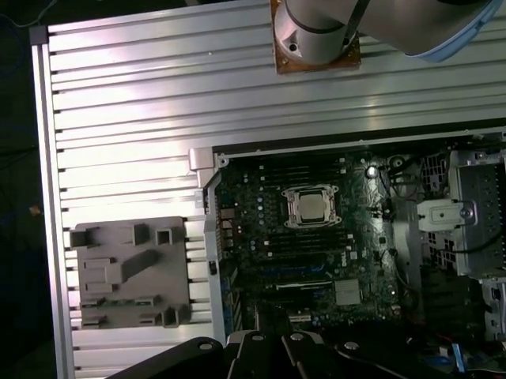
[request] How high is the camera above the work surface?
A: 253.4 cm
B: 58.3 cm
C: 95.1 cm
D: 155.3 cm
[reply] B
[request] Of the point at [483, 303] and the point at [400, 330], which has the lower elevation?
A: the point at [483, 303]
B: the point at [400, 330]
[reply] B
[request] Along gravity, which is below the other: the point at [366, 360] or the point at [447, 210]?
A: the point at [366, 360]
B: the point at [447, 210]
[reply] B
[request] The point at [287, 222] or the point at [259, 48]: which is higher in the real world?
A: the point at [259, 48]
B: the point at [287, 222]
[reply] B
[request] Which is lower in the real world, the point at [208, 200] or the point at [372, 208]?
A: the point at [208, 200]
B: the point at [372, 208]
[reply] B
